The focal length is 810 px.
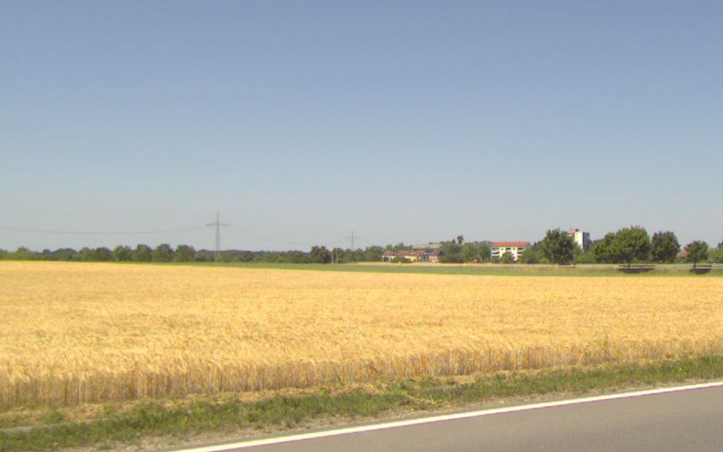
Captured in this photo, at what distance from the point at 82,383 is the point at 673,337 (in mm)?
13770

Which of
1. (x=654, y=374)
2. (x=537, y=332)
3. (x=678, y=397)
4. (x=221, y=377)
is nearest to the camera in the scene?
(x=678, y=397)

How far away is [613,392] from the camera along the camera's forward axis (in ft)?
25.0

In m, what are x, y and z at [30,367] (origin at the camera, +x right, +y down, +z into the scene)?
(-4.97, 2.06, 12.63)

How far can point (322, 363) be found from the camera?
50.2ft

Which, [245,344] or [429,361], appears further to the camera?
[429,361]

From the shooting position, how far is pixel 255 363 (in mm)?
14600

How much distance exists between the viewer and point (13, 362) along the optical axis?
12.6 meters

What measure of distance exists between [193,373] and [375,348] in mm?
3566

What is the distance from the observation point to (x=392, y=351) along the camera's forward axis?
15.9 meters

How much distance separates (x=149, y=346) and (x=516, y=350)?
7.69 m

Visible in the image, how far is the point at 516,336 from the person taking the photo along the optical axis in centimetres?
1731

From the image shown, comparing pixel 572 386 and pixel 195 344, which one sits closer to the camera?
pixel 572 386

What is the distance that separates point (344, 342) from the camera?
1568 centimetres

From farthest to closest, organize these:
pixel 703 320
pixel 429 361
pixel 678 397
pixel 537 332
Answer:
1. pixel 703 320
2. pixel 537 332
3. pixel 429 361
4. pixel 678 397

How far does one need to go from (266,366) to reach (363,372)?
1.99 m

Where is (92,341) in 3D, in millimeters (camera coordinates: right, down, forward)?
(-4548, 1899, 14108)

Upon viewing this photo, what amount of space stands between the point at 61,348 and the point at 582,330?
1094cm

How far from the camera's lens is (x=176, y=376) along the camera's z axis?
13.9 m

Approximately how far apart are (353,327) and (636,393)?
10.2 meters

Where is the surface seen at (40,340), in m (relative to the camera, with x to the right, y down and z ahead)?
(-5.47, 1.89, 14.28)

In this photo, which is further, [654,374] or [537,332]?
[537,332]

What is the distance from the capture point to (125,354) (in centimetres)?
1364
